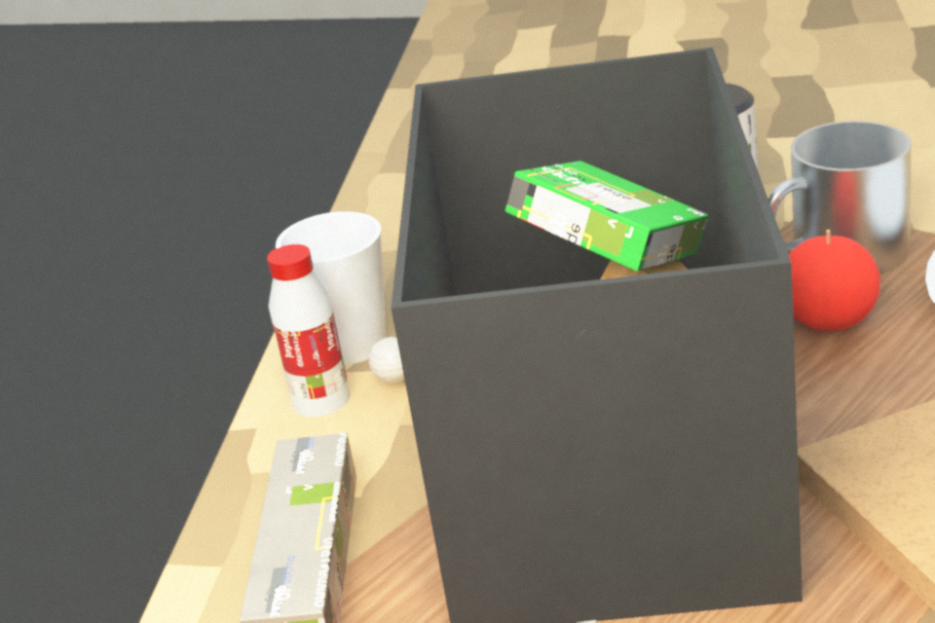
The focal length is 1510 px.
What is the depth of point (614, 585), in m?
0.848
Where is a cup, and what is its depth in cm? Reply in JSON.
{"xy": [347, 275], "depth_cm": 109.5}
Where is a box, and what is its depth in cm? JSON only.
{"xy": [606, 214], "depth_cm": 88.7}
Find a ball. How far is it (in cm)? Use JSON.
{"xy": [387, 361], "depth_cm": 108.9}
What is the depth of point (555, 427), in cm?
79.4
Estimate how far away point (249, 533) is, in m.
0.977
